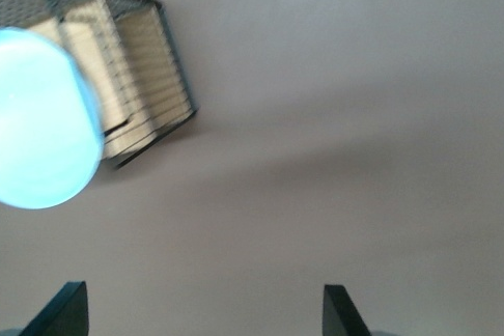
How far must the fingertips go to be at the pale blue plate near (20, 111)? 34.9 cm
